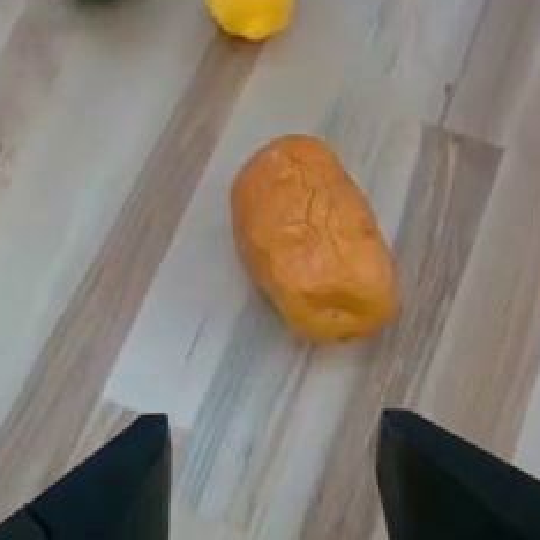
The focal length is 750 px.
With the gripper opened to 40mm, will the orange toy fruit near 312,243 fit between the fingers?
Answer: no
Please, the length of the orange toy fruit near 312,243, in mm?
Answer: about 89mm
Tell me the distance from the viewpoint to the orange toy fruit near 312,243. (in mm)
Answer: about 299mm
